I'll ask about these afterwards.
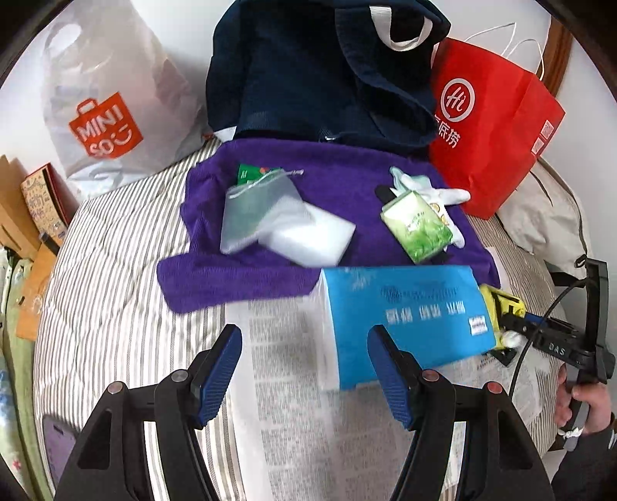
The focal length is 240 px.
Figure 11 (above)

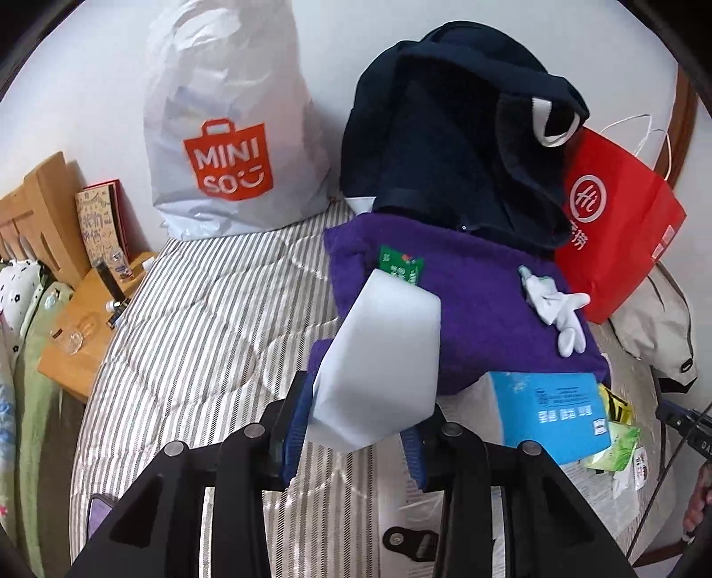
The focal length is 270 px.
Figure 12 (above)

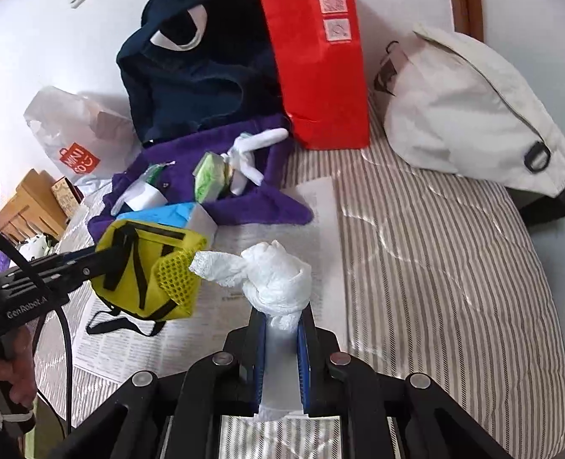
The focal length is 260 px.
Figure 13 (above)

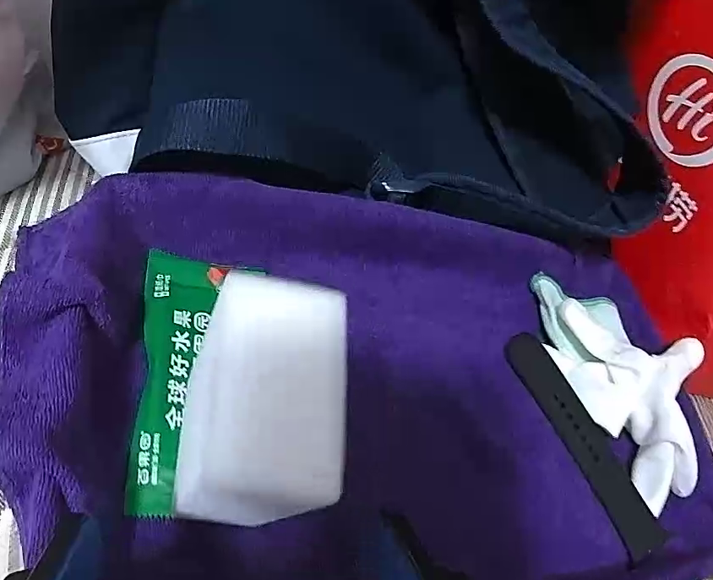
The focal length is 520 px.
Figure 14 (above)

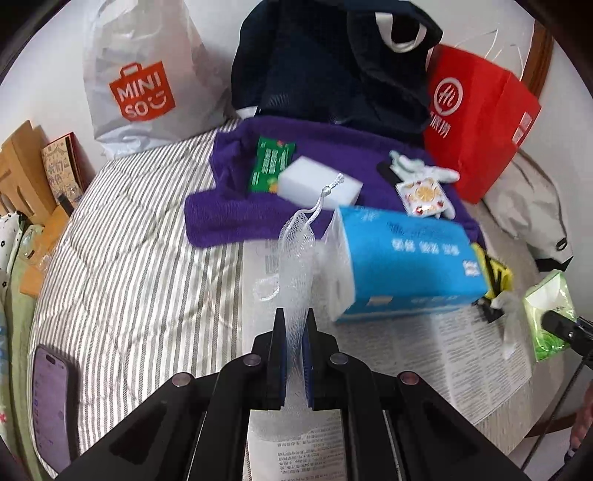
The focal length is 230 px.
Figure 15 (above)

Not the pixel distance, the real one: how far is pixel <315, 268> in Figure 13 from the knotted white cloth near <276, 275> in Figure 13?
I'd say 6.4 inches.
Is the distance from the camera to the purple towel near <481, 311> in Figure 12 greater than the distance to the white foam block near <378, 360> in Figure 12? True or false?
True.
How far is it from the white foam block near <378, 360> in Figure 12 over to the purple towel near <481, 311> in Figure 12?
About 10.4 inches apart.
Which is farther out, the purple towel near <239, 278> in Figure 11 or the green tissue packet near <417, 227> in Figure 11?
I think the green tissue packet.
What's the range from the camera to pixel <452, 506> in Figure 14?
The camera is 7.9 inches from pixel <452, 506> in Figure 14.
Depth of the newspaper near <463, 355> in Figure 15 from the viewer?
It's about 6.9 inches away.
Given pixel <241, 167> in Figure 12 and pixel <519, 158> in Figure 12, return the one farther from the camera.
Pixel <519, 158> in Figure 12 is the more distant one.
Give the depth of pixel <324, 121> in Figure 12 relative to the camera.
Pixel <324, 121> in Figure 12 sits about 14.2 inches away.
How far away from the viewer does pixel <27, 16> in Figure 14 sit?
Around 8.8 inches.
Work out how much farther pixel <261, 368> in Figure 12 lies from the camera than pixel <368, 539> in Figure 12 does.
3.2 inches behind.
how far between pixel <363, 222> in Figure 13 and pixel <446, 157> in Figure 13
Best guess: 5.5 inches.
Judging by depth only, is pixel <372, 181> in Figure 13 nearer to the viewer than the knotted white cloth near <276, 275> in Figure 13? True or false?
False.
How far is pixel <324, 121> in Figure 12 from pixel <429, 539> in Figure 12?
Around 20.9 inches, point to point.
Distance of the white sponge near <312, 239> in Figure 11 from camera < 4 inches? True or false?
False.
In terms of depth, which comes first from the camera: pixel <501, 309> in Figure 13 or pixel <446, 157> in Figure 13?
Pixel <501, 309> in Figure 13, I think.
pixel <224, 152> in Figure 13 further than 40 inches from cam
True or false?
False.
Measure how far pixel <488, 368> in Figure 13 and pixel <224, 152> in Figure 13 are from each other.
About 19.0 inches, straight-line.
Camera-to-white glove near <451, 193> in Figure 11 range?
Maybe 10.3 inches.
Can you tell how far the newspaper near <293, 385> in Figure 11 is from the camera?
About 6.9 inches from the camera.
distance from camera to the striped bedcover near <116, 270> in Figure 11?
Roughly 8.1 inches from the viewpoint.
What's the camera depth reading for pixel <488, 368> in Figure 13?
Pixel <488, 368> in Figure 13 sits about 5.9 inches away.
